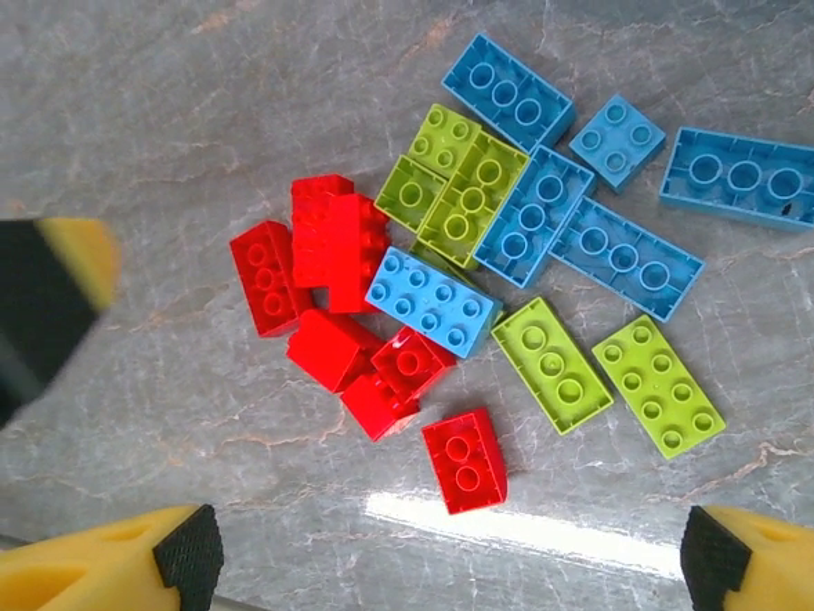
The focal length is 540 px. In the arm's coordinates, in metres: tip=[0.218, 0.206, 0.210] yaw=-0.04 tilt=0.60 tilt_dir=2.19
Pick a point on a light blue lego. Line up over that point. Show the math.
Light blue lego: pixel (603, 245)
Where the gripper would land: (596, 399)
Error right in the image ≈ 0.005 m
Error up in the image ≈ 0.075 m
Image right, in the arm's axes = (cos(yaw), sin(yaw)) = (cos(-0.04), sin(-0.04)) = (0.999, -0.040)
Image up, in the arm's axes = (-sin(yaw), cos(yaw)) = (0.040, 0.999)
Move = error right × image right + error up × image up = 0.005 × (0.999, -0.040) + 0.075 × (0.040, 0.999) = (0.008, 0.075) m
Target = tip + move = (0.218, 0.206) + (0.008, 0.075) = (0.226, 0.281) m
Length of the move = √(0.008² + 0.075²) = 0.075 m
Lined up to begin with (within 0.02 m)? 0.075 ≥ 0.02, so no
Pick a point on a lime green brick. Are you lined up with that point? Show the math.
Lime green brick: pixel (652, 379)
Where the gripper would land: (596, 399)
Error right in the image ≈ 0.027 m
Error up in the image ≈ 0.011 m
Image right, in the arm's axes = (cos(yaw), sin(yaw)) = (cos(-0.04), sin(-0.04)) = (0.999, -0.040)
Image up, in the arm's axes = (-sin(yaw), cos(yaw)) = (0.040, 0.999)
Move = error right × image right + error up × image up = 0.027 × (0.999, -0.040) + 0.011 × (0.040, 0.999) = (0.027, 0.010) m
Target = tip + move = (0.218, 0.206) + (0.027, 0.010) = (0.245, 0.216) m
Length of the move = √(0.027² + 0.010²) = 0.029 m
Lined up (within 0.02 m)? 0.029 ≥ 0.02, so no
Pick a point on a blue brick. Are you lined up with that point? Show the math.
Blue brick: pixel (741, 179)
Where the gripper would land: (596, 399)
Error right in the image ≈ 0.064 m
Error up in the image ≈ 0.101 m
Image right, in the arm's axes = (cos(yaw), sin(yaw)) = (cos(-0.04), sin(-0.04)) = (0.999, -0.040)
Image up, in the arm's axes = (-sin(yaw), cos(yaw)) = (0.040, 0.999)
Move = error right × image right + error up × image up = 0.064 × (0.999, -0.040) + 0.101 × (0.040, 0.999) = (0.068, 0.098) m
Target = tip + move = (0.218, 0.206) + (0.068, 0.098) = (0.286, 0.304) m
Length of the move = √(0.068² + 0.098²) = 0.119 m
Lined up (within 0.02 m)? 0.119 ≥ 0.02, so no
